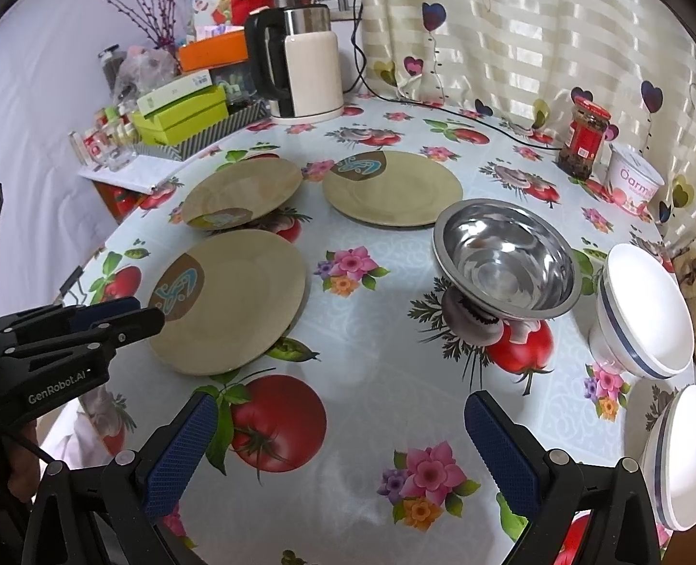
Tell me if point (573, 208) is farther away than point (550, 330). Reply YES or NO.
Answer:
YES
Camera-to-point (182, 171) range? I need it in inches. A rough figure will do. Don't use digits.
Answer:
sixteen inches
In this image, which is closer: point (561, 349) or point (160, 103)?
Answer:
point (561, 349)
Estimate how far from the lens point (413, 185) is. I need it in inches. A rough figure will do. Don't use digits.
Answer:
twelve inches
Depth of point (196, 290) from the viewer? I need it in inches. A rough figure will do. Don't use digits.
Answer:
ten inches
